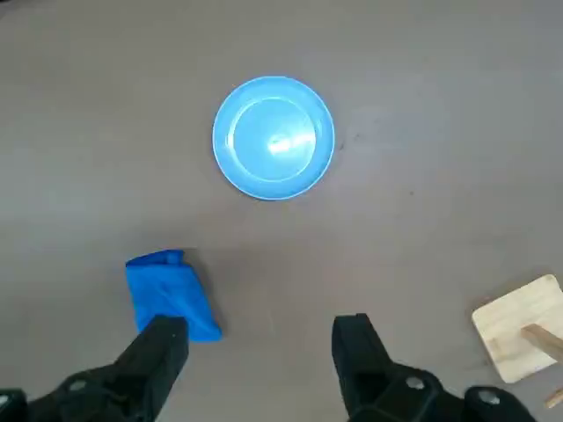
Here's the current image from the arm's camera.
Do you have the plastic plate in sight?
Yes
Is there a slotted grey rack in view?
No
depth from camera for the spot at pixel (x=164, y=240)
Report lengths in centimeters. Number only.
59.5
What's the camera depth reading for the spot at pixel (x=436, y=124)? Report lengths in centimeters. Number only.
56.9
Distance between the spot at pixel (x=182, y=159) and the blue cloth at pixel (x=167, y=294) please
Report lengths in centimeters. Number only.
23.0
